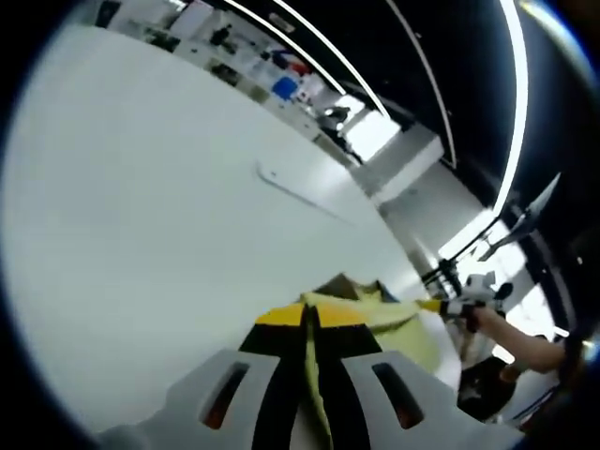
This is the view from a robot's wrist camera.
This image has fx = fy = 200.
Who's closer to the camera, point <213, 205> or point <416, 81>?
point <213, 205>
Depth-wise, which is further back, point <330, 85> or point <183, 368>?
point <330, 85>
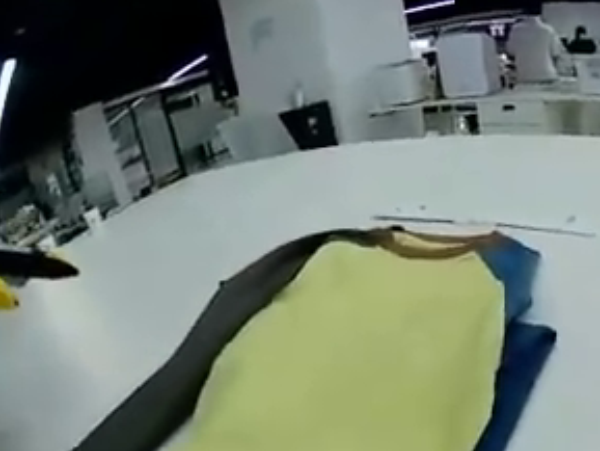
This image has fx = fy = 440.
Who's closer to the camera, point <491, 341> or point <493, 264>?
point <491, 341>
Depth-wise, which is further back, point <194, 292> or point <368, 104>?
point <368, 104>
